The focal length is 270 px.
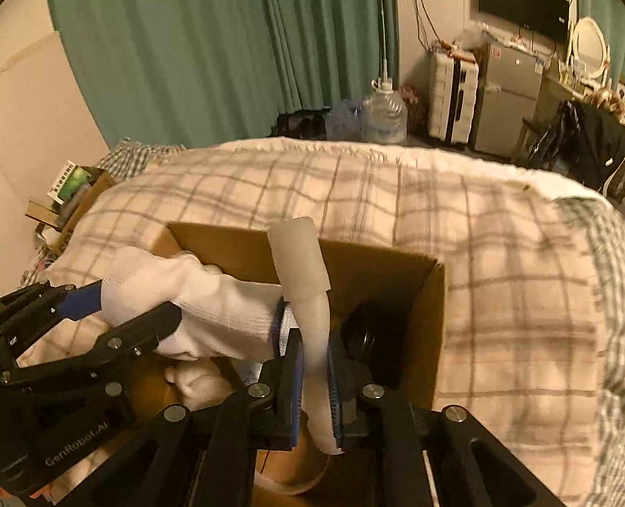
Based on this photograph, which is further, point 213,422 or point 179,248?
point 179,248

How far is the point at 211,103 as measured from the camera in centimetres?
118.6

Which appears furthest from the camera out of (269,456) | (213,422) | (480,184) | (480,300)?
(480,184)

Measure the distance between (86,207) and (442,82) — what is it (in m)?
1.74

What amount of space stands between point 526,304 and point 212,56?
1572 mm

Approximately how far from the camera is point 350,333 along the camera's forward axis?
212 millimetres

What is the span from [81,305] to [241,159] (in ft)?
1.12

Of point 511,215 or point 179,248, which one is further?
point 511,215

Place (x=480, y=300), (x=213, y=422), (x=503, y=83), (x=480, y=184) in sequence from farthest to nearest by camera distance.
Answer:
(x=503, y=83), (x=480, y=184), (x=480, y=300), (x=213, y=422)

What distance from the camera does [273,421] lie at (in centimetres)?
6.8

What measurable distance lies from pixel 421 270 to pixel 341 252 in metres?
0.06

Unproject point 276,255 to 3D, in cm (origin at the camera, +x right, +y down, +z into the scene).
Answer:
(-1.5, 0.1, 11.2)

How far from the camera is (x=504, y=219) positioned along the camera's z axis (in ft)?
0.82

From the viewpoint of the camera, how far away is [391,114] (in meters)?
1.32

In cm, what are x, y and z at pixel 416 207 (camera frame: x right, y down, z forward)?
(12.6, -5.7, 31.0)

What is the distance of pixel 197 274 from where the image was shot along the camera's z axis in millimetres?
145

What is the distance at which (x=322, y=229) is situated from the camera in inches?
12.53

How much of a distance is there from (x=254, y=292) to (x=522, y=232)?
0.27 m

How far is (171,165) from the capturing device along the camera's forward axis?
0.41m

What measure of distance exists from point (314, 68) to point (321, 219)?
2.02m

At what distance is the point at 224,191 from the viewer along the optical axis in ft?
1.10

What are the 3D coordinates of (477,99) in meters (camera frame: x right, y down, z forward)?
(1.027, -0.982, 1.270)

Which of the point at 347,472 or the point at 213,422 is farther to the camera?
the point at 347,472
